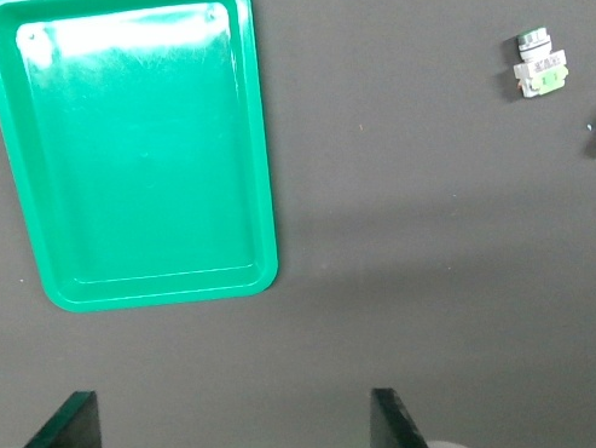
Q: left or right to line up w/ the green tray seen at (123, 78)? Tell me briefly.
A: The green tray? left.
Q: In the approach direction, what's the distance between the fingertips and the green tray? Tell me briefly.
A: Roughly 34.6 cm ahead of the tips.
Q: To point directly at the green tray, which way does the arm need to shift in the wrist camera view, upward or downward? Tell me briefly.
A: Up in the wrist-cam view.
